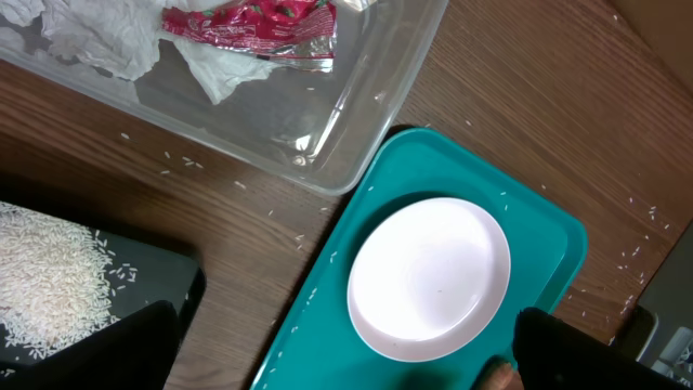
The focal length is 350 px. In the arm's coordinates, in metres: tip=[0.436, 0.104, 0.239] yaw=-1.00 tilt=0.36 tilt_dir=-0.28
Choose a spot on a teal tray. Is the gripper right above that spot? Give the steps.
Teal tray: pixel (425, 168)
Going straight down, the gripper lands at: (274, 176)
Error right in the image ≈ 0.150 m
Error up in the image ≈ 0.004 m
Image right, in the arm's axes = (cos(yaw), sin(yaw)) = (cos(-1.00), sin(-1.00)) = (0.540, -0.841)
Image up, in the arm's axes = (-sin(yaw), cos(yaw)) = (0.841, 0.540)
Move = error right × image right + error up × image up = 0.150 × (0.540, -0.841) + 0.004 × (0.841, 0.540) = (0.084, -0.124) m
Target = tip + move = (0.436, 0.104) + (0.084, -0.124) = (0.520, -0.020) m
Distance to move = √(0.084² + (-0.124)²) = 0.150 m
Lined up (within 0.02 m)? 0.150 ≥ 0.02, so no
